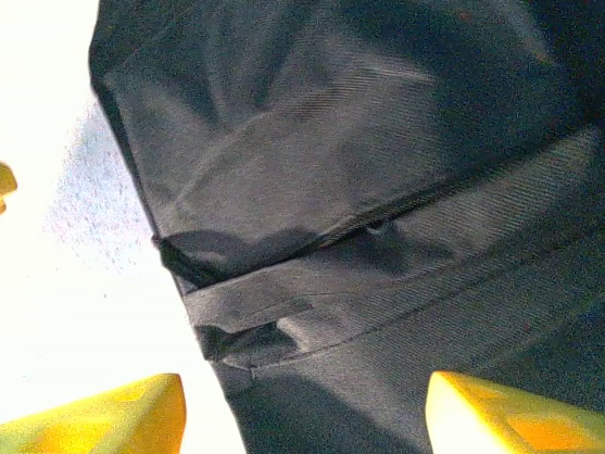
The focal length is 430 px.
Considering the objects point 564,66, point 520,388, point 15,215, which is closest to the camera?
point 564,66

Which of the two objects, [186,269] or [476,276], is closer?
[476,276]

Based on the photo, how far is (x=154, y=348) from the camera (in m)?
0.310

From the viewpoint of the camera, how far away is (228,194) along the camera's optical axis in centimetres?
19.2

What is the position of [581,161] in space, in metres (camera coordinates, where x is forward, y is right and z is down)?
(0.132, 0.087, -0.020)

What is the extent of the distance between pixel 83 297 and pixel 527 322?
0.331 metres

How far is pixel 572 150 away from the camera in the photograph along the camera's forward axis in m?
0.132

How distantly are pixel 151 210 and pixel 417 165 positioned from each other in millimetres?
134

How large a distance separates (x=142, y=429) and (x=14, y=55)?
51.5 centimetres

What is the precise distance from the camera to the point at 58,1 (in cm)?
42.2

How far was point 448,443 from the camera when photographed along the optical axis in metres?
0.081

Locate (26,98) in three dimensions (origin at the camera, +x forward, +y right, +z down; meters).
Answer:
(0.427, -0.279, -0.130)

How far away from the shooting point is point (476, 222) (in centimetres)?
15.0

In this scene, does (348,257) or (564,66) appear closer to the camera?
(564,66)

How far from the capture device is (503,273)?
0.164 metres

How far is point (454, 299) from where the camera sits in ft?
0.567

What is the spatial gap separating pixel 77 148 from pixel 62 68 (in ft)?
0.291
